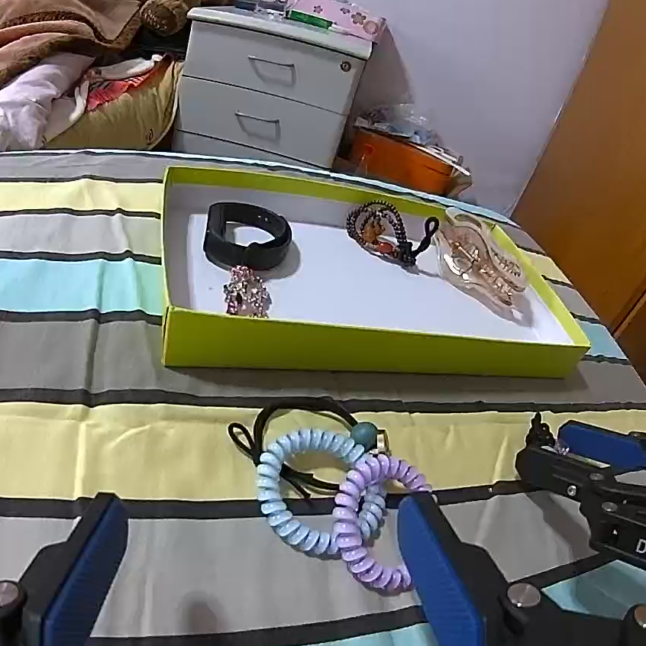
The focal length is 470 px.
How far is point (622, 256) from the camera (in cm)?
69.4
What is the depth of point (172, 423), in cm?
19.4
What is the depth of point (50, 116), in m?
0.653
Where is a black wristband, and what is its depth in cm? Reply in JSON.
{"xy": [265, 255], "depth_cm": 26.5}
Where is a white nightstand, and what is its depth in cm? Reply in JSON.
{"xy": [265, 86], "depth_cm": 89.2}
